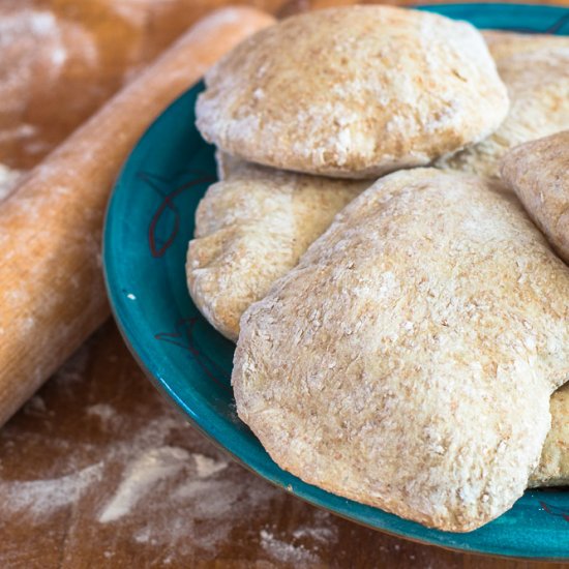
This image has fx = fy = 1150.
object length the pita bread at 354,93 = 13.5 centimeters
